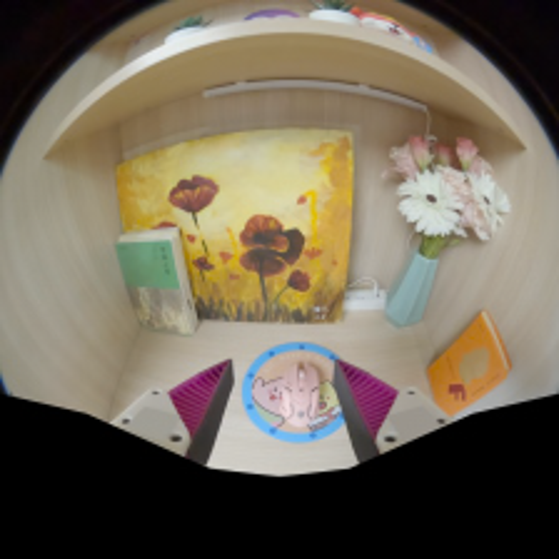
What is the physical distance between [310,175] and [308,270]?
0.588 ft

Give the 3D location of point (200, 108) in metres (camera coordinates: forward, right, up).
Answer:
(0.299, -0.152, 0.327)

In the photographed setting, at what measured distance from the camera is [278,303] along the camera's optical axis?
46.5cm

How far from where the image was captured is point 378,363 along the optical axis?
40.4cm

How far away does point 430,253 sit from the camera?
1.078 feet

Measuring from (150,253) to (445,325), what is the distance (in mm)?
646

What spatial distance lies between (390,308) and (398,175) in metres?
0.288

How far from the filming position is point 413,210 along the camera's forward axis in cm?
26.6

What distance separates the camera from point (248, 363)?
42.3 cm

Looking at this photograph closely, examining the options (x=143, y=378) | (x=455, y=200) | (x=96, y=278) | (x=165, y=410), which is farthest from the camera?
(x=143, y=378)

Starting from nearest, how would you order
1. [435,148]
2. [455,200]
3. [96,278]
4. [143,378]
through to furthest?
[455,200]
[435,148]
[96,278]
[143,378]

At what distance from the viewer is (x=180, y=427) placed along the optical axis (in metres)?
0.068

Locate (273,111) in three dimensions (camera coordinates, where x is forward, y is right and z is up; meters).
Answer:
(0.308, -0.012, 0.304)

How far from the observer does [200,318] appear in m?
0.502

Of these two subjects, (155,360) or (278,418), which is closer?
(278,418)

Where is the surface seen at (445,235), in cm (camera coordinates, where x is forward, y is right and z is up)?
(30.1, 29.7, 7.7)

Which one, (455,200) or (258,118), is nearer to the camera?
(455,200)

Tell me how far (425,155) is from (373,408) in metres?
0.344

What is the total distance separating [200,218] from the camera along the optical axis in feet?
1.268

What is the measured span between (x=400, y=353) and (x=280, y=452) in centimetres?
32.6

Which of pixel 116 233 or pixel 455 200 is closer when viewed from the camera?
pixel 455 200

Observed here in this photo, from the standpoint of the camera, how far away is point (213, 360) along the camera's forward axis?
16.83 inches

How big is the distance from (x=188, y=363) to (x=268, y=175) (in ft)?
1.334
